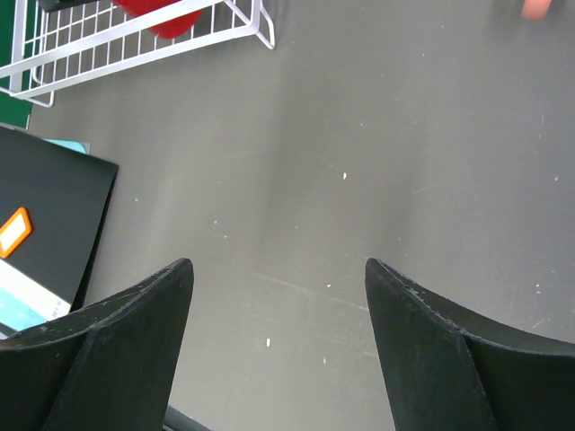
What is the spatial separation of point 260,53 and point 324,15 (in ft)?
0.260

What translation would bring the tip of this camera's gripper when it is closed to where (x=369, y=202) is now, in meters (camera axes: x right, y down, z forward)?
(0.080, -0.035, 0.178)

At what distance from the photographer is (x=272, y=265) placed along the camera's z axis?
365 mm

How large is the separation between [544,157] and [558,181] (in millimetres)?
21

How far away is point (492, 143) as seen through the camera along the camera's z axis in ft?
0.943

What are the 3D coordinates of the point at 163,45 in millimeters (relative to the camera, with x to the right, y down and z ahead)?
(-155, -217, 437)

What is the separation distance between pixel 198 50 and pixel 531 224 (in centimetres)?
39.7

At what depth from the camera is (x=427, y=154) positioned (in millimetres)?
308

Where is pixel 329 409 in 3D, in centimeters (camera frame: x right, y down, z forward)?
(4.0, 18.1, 33.0)

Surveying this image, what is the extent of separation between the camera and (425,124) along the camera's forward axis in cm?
31.1

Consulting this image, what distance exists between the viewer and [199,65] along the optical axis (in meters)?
0.424

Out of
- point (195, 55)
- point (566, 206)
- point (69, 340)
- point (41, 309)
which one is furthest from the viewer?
point (41, 309)

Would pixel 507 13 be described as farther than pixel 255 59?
No

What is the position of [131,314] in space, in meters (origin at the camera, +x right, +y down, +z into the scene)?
(-0.039, 0.024, 0.088)

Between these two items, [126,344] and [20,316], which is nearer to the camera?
[126,344]

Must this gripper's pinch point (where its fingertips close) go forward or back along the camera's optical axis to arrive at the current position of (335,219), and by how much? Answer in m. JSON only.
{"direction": "forward", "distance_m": 0.191}

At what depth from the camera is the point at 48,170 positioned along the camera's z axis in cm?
53.0

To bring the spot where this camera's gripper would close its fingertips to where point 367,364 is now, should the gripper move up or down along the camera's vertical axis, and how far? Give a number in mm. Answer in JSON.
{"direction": "down", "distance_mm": 112}

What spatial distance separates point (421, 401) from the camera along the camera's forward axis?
9.0 cm

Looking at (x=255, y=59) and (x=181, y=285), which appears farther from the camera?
(x=255, y=59)

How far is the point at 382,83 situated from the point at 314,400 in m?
0.309

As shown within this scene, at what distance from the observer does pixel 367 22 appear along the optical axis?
33.9 centimetres

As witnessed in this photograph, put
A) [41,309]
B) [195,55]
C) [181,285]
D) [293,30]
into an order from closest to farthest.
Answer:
[181,285]
[293,30]
[195,55]
[41,309]

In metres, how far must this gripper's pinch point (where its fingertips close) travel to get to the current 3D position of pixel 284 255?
0.212

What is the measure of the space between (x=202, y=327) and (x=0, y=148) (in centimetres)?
49.5

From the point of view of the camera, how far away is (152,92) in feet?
1.494

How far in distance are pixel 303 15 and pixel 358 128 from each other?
142 mm
